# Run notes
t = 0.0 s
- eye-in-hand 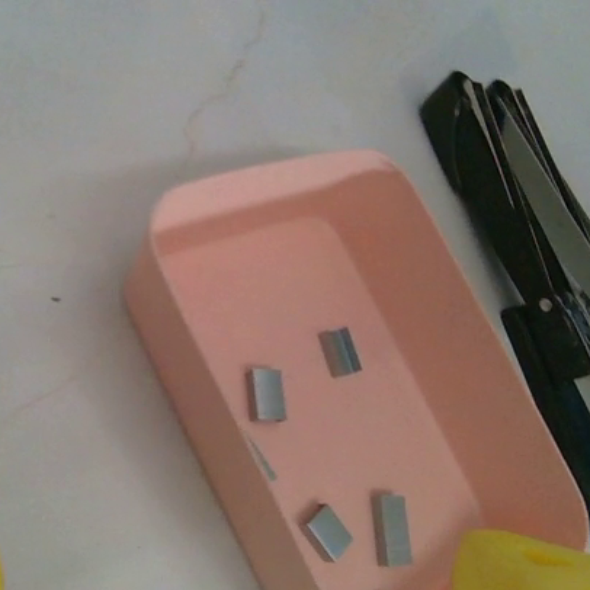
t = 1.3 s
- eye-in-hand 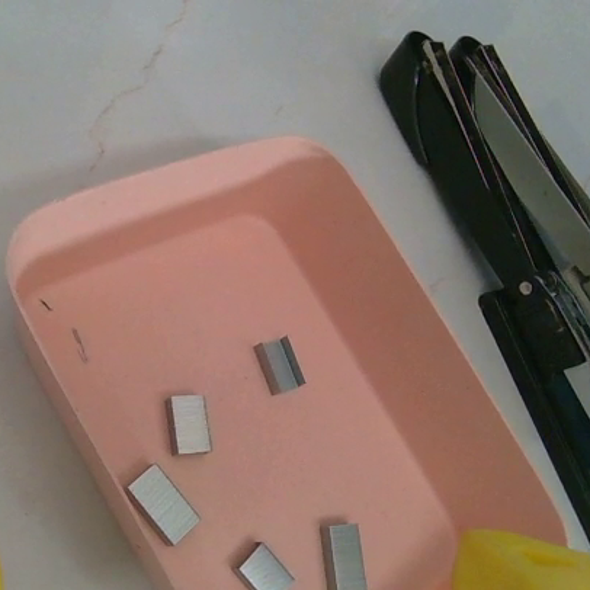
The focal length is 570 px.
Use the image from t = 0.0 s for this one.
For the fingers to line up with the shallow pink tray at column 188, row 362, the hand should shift 11 millimeters to the left.
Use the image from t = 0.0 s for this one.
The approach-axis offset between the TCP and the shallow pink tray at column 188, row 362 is 84 millimeters.
